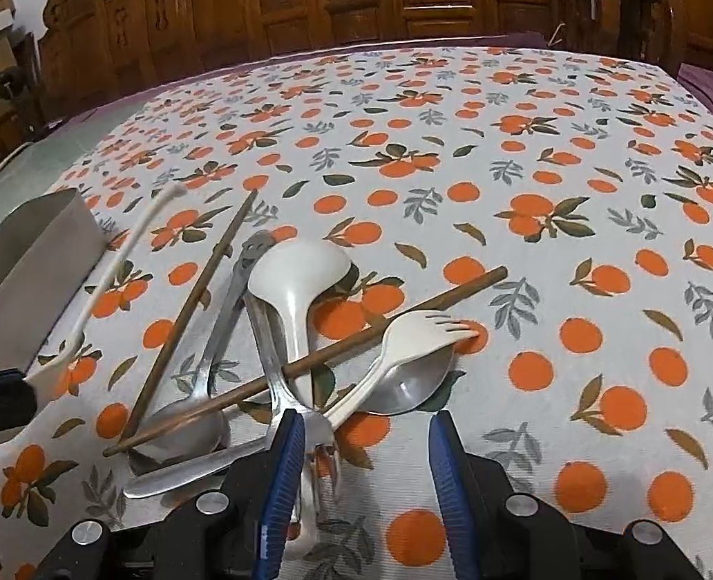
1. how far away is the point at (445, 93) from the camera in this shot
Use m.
0.400m.
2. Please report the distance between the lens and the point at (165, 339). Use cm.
21.7cm.
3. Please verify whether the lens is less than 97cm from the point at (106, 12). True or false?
False.
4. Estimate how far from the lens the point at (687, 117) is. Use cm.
32.7cm.
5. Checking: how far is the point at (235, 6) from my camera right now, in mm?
1136mm.
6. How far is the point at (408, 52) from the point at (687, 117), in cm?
38.8cm.
